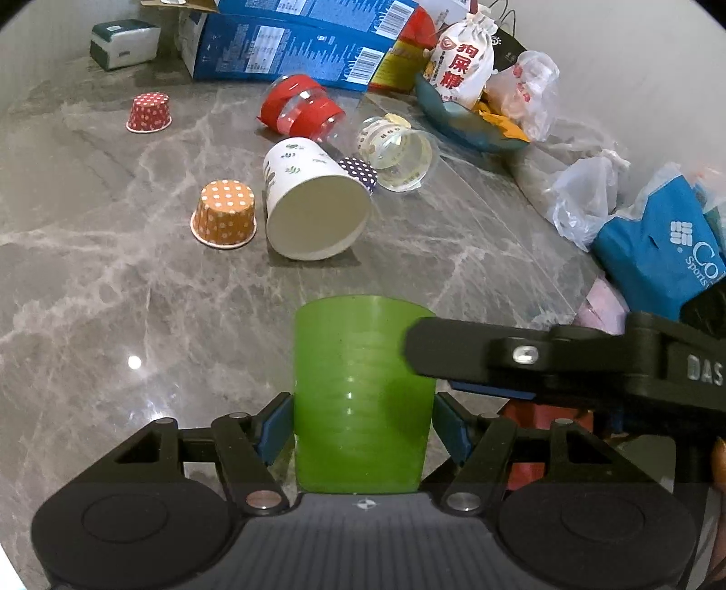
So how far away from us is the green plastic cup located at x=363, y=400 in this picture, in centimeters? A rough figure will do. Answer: 12 centimeters
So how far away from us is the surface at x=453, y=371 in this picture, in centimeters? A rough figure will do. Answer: 9 centimeters
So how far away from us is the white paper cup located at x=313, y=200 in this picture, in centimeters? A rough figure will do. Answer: 20 centimeters
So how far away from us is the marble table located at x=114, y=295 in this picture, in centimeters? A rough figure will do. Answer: 16 centimeters
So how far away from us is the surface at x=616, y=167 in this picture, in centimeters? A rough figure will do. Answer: 51 centimeters
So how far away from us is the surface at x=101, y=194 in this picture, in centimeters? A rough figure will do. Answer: 19 centimeters
